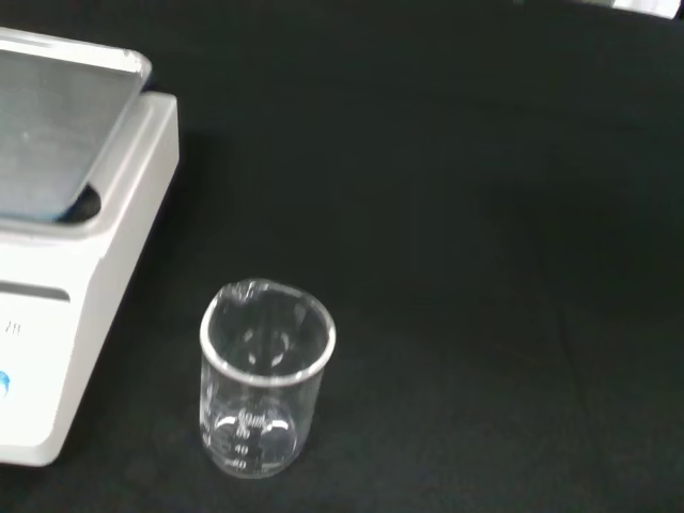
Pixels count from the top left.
Roughly how far is the spot at pixel (x=666, y=166) from the spot at pixel (x=359, y=223) in the actual scene in centimeters? Round it. Number only.
Answer:
30
Let me know the depth of the spot at pixel (x=631, y=135). Answer in centimeters. Round it. Number only.
Answer:
59
Estimate the camera's range to the spot at pixel (x=271, y=323). Answer in centimeters. Round it. Number only.
Answer:
29
Could you work out the distance between the spot at pixel (x=369, y=52) and the spot at pixel (x=631, y=135) in centimeters? Round it. Number only.
Answer:
25
